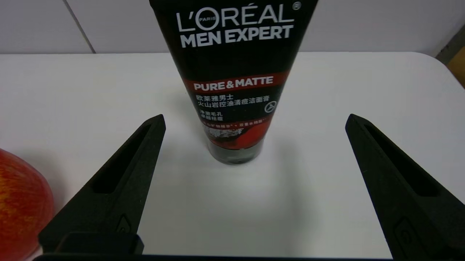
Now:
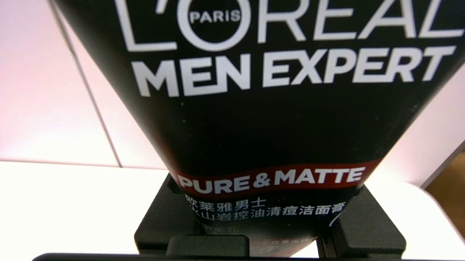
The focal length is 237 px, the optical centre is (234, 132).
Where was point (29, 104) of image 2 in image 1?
out of view
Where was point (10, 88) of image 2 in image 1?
out of view
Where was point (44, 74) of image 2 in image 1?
out of view
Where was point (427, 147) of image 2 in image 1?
out of view
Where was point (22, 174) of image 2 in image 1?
out of view
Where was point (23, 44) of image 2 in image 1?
out of view
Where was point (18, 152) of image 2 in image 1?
out of view
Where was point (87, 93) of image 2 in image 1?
out of view
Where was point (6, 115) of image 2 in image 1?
out of view
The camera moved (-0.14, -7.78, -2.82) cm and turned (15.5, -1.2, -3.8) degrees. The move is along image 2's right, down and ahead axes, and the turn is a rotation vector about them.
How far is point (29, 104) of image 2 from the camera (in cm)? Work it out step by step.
Match in image 1: out of view, so can't triangulate
Depth ≈ 25.7 cm
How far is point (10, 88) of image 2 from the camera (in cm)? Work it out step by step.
Match in image 1: out of view, so can't triangulate
Depth ≈ 24.4 cm
